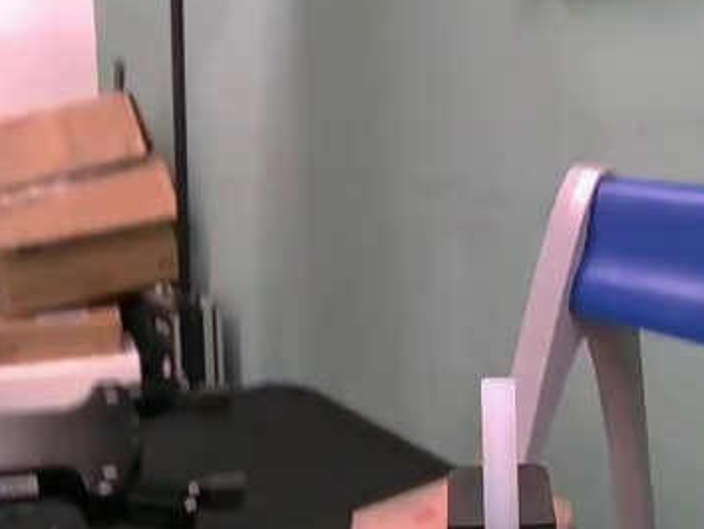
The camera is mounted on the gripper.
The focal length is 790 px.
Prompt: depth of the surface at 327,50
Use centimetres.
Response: 132.5 cm

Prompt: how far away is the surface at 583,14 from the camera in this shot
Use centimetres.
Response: 84.1 cm

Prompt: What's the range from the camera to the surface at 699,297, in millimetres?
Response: 319 mm

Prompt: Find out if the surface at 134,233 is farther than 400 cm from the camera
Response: no

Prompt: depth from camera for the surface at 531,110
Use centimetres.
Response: 92.9 cm

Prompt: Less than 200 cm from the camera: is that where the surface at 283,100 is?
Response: yes

